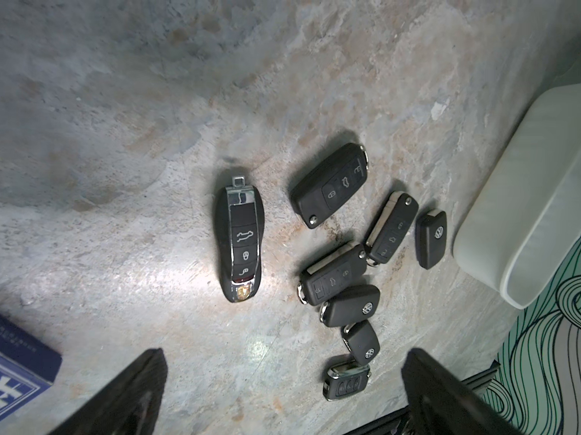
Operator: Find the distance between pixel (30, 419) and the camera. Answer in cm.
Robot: 13.6
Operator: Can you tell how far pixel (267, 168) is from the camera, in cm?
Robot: 16.1
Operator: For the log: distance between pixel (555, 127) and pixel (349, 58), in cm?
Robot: 25.6
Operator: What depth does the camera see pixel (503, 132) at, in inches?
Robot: 11.2
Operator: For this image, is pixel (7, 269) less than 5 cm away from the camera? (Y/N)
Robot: N
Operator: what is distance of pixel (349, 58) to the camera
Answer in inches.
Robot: 6.5
